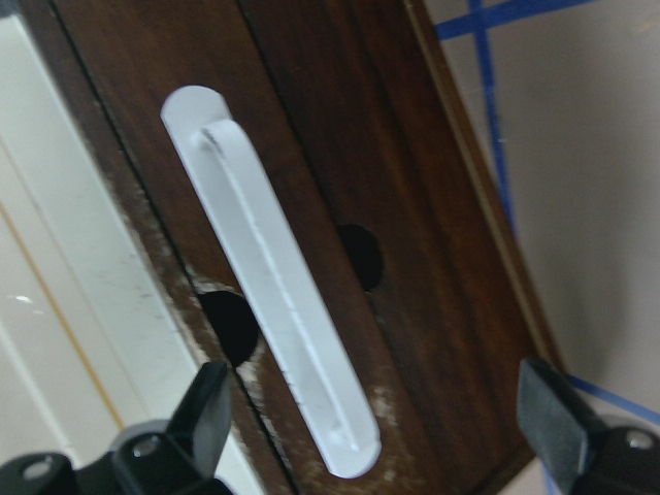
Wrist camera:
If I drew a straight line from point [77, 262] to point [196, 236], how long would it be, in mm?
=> Roughly 51 mm in a straight line.
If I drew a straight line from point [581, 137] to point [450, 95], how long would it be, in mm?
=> Roughly 81 mm in a straight line.
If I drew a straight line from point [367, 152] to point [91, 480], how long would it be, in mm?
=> Roughly 208 mm in a straight line.
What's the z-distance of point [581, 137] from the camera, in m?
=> Somewhere near 0.25 m.
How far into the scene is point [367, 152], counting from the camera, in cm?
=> 27 cm from the camera.
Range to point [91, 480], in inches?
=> 4 in.
